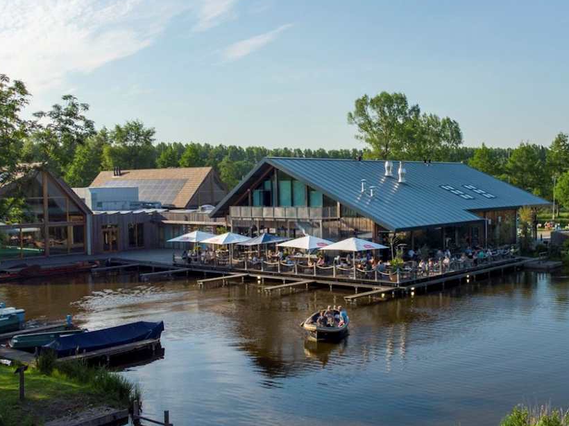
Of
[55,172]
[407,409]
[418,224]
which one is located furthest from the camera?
[418,224]

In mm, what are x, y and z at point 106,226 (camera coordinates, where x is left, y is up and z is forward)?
(12291, -913, 46527)

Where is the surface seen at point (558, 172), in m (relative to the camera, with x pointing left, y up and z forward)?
(-29.47, 4.40, 70.57)

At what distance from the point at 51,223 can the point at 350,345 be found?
1111 inches

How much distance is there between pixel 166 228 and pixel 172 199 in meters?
7.47

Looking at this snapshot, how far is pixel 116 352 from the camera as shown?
67.3 feet

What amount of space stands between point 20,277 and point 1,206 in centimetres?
2143

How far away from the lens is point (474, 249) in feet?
124

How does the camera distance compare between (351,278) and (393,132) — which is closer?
(351,278)

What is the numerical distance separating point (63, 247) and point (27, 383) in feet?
95.5

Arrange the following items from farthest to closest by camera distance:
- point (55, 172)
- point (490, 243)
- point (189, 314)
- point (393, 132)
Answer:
point (393, 132), point (490, 243), point (189, 314), point (55, 172)

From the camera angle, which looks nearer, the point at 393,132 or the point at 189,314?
the point at 189,314

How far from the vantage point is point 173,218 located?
157ft

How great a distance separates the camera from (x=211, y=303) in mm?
29420

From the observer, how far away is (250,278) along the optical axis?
3621 centimetres

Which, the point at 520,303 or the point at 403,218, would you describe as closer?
the point at 520,303

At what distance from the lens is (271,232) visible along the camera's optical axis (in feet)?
129

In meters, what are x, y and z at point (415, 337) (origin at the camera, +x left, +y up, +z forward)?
(-4.34, -4.15, 21.98)

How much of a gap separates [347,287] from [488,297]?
22.2ft

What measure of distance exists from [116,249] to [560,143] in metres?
49.2

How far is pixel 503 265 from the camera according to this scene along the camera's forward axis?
116 feet

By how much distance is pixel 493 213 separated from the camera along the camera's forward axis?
42.5 m

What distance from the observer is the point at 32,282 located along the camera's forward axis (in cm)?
3659
